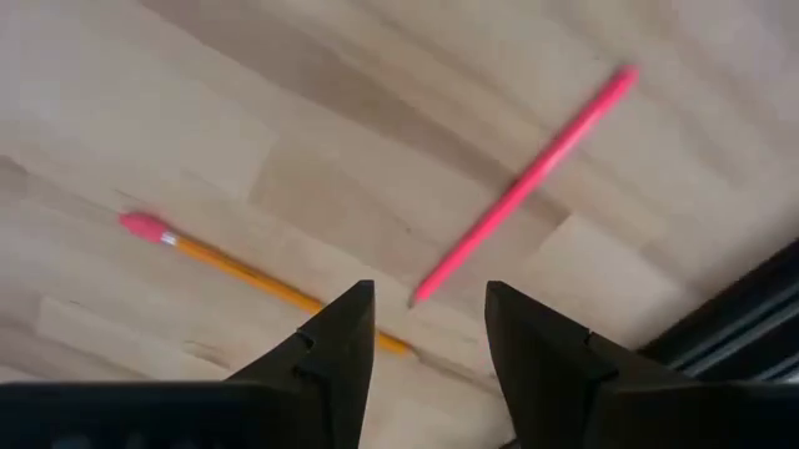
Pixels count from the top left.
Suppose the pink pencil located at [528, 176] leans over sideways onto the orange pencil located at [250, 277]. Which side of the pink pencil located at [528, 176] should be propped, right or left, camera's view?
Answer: left
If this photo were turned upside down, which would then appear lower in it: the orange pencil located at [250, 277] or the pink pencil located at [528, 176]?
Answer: the pink pencil
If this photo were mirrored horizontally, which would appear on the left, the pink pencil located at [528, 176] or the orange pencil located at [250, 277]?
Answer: the pink pencil
